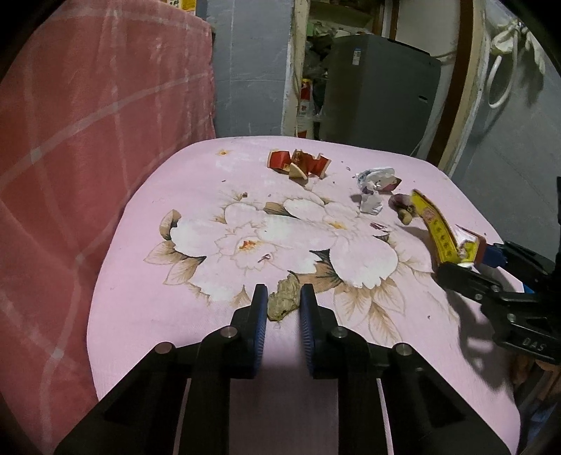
- Which is further off, the spot at (157, 120) or the spot at (403, 328)?
= spot at (157, 120)
- Compute the depth of the spot at (301, 125) in camera coordinates. Use inches.
= 55.6
- What's the distance from my viewpoint to the spot at (383, 76), in inches?
= 28.8
